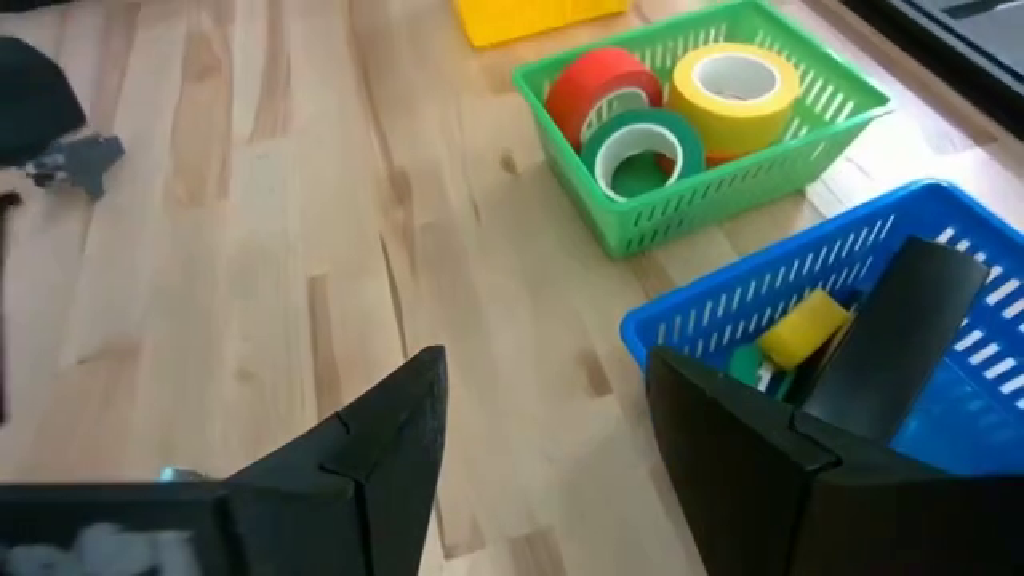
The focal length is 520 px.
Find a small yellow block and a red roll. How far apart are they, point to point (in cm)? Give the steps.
Small yellow block: pixel (816, 319), depth ≈ 20.7 cm
Red roll: pixel (605, 74), depth ≈ 25.8 cm
Offset in the image plane ≈ 14.0 cm
Depth offset = 25.8 − 20.7 = 5.1 cm
Straight-line distance = √(offset in the image plane² + depth offset²) = √(14.0² + 5.1²) = 14.9 cm
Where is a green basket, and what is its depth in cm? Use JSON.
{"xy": [840, 103], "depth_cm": 25.9}
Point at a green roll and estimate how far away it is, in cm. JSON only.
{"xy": [645, 133], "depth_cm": 26.3}
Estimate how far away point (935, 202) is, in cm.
20.3
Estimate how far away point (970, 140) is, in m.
0.29
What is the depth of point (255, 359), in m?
0.26
